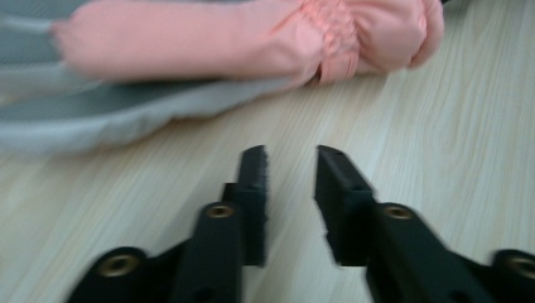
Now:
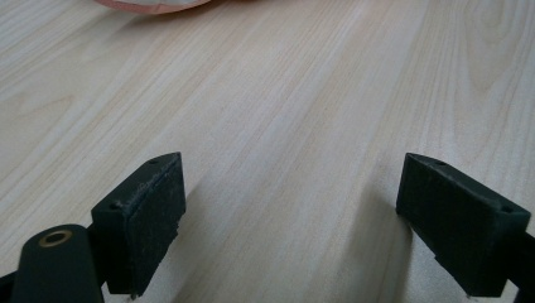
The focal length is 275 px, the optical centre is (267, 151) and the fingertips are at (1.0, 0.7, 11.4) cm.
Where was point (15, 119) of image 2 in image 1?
out of view
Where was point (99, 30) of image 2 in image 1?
[21, 164]
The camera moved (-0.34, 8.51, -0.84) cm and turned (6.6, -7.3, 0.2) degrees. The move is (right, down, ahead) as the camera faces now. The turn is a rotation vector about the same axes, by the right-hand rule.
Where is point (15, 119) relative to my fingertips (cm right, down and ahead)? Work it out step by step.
Match in image 1: out of view, so can't triangulate
Estimated depth: about 12.3 cm
Right of the camera = (x - centre x) * depth / focal length = (15 - 267) * 12.3 / 275 = -11.3 cm
Down from the camera = (y - centre y) * depth / focal length = (119 - 151) * 12.3 / 275 = -1.4 cm
From the fingertips = (right, down, depth) - fingertips = (-11.3, -1.4, 12.3) - (1.0, 0.7, 11.4) = (-12.3, -2.1, 0.9) cm
Between the fingers? no
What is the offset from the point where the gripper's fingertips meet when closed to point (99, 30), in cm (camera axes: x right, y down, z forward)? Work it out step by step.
Match in image 1: (21, 164)
Lens distortion: small
Without the rotation = (21, 164) rotated by (-6.6, 7.3, -0.2) degrees = (76, 194)
Shift in y = 194 - 30 = 164 px
Pixels from centre = 194 - 151 = 43 px
Depth = (focal length * move down - pixels from centre * move ahead) / shift = (275 * 8.51 - 43 * (-0.84)) / 164 = (2340.25 - (-36.12)) / 164 = 2376.37 / 164 = 14.5 cm
Right of the camera: about -9.0 cm
Down from the camera: about -6.5 cm
From the fingertips = (right, down, depth) - fingertips = (-9.0, -6.5, 14.5) - (1.0, 0.7, 11.4) = (-10.0, -7.2, 3.1) cm
Between the fingers? no
